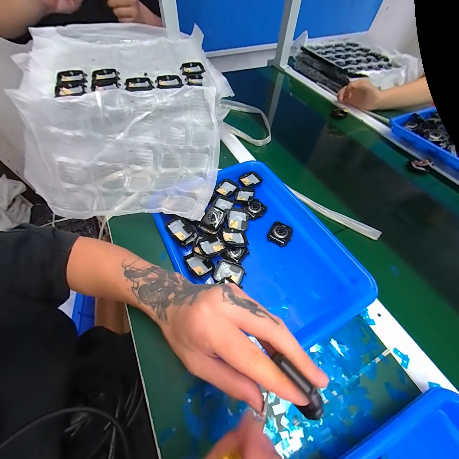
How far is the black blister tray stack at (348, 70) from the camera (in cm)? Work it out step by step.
Opposite edges: (295, 56), (401, 66)
Physical size ≈ 40.0 cm
Apparent size = √((401 − 295)² + (66 − 56)²) = 106 px
Focal length ≈ 200 px
Depth = focal length × physical size ÷ apparent size = 200 × 40.0 ÷ 106 = 75.5 cm
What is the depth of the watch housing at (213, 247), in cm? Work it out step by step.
Opposite edges: (201, 251), (222, 240)
Physical size ≈ 3.8 cm
Apparent size = √((222 − 201)² + (251 − 240)²) = 24 px
Depth = focal length × physical size ÷ apparent size = 200 × 3.8 ÷ 24 = 31.7 cm
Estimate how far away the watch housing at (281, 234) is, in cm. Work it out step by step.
Opposite edges: (270, 228), (291, 239)
Physical size ≈ 4.2 cm
Apparent size = √((291 − 270)² + (239 − 228)²) = 24 px
Depth = focal length × physical size ÷ apparent size = 200 × 4.2 ÷ 24 = 35.0 cm
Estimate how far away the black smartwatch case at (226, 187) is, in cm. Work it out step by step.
Opposite edges: (230, 180), (220, 195)
Physical size ≈ 3.7 cm
Apparent size = √((230 − 220)² + (195 − 180)²) = 18 px
Depth = focal length × physical size ÷ apparent size = 200 × 3.7 ÷ 18 = 41.1 cm
